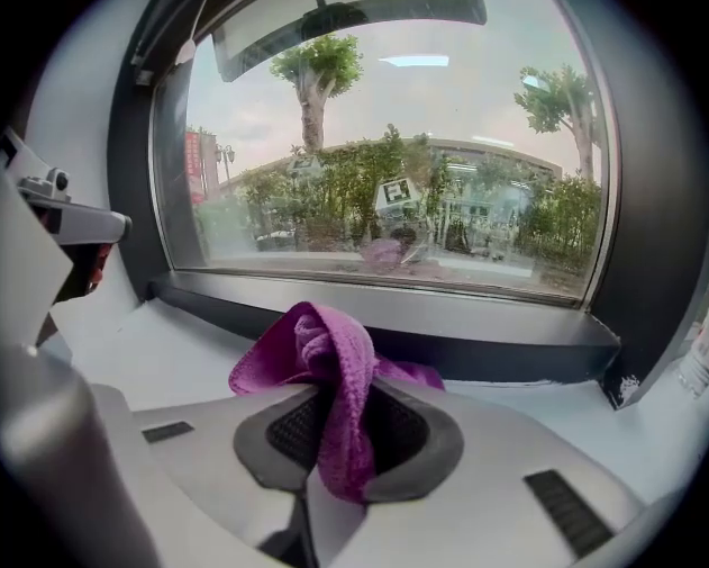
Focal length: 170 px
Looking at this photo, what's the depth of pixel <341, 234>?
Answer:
20.0 cm
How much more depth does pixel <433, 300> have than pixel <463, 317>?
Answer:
2.8 cm
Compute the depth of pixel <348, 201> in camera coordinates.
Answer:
18.7 cm
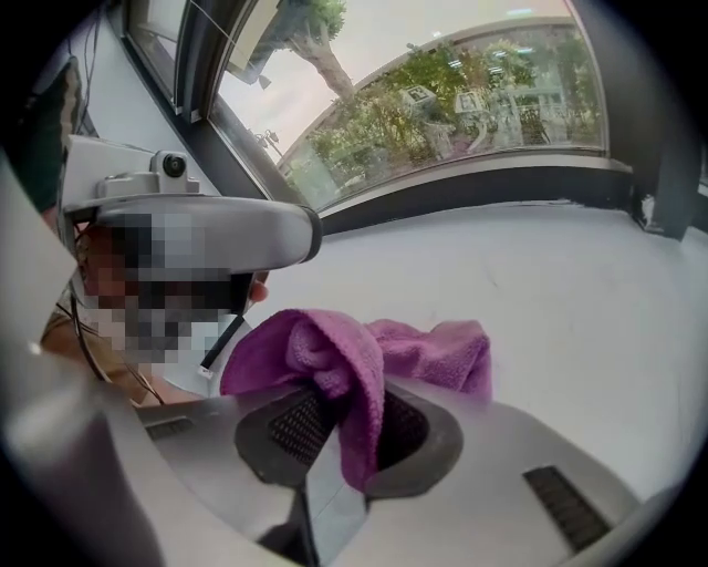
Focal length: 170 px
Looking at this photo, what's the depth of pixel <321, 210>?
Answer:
48.2 cm
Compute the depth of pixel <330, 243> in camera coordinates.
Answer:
39.5 cm
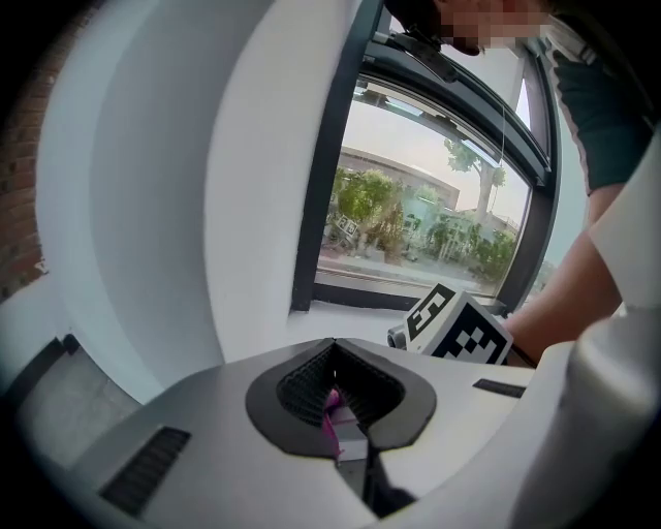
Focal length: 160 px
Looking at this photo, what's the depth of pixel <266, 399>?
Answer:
4.5 cm
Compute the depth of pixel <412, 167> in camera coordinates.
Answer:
39.9 cm
